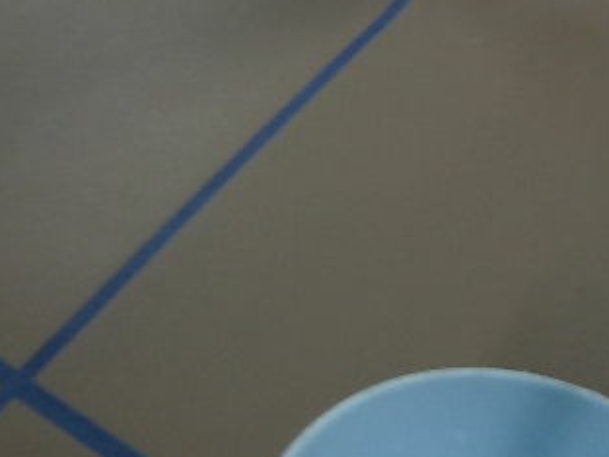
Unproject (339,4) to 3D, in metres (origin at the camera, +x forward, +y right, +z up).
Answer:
(0.582, 0.023, 0.147)

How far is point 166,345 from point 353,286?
0.090 m

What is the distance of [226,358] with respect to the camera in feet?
1.356

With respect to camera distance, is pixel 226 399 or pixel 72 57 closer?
pixel 226 399

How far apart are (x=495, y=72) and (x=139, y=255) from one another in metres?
0.221

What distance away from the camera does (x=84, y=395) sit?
418 millimetres

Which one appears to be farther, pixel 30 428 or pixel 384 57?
pixel 384 57

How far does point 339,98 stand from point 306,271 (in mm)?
127

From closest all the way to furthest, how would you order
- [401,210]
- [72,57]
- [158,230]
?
[401,210] → [158,230] → [72,57]

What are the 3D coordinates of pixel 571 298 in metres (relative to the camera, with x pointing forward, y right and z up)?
(0.391, 0.118, -0.031)

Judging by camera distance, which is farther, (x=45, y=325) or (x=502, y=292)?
(x=45, y=325)

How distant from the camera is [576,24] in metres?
0.517

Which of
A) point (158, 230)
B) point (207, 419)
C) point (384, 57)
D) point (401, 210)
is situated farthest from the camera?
point (384, 57)

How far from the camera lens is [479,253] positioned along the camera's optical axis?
42.0 cm

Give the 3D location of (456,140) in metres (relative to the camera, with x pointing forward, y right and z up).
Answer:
(0.473, 0.081, 0.047)

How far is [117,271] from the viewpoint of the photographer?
18.31 inches

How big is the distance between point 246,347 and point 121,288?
7.9cm

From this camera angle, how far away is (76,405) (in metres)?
0.415

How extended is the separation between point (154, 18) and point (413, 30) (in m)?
0.184

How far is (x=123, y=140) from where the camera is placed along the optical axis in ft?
1.752

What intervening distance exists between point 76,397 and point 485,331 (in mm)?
184

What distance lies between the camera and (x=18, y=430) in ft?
1.354

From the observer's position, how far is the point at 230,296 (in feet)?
1.432
